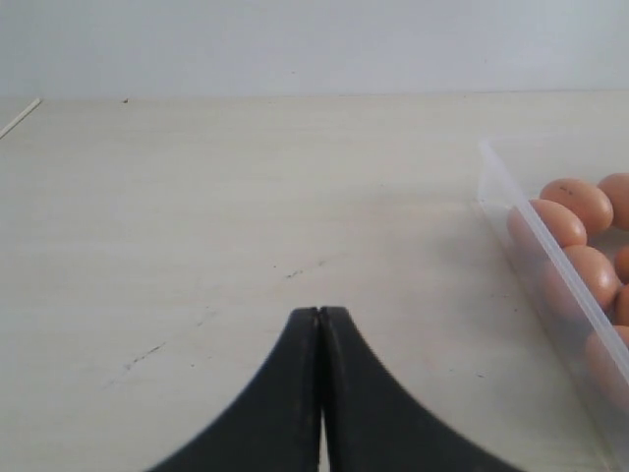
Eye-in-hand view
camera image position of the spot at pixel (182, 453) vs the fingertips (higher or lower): Lower
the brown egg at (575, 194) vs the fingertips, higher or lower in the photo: Higher
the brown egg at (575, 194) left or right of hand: Right
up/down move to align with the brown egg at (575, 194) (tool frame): Down: 46 mm
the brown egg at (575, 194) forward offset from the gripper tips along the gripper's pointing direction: 258 mm
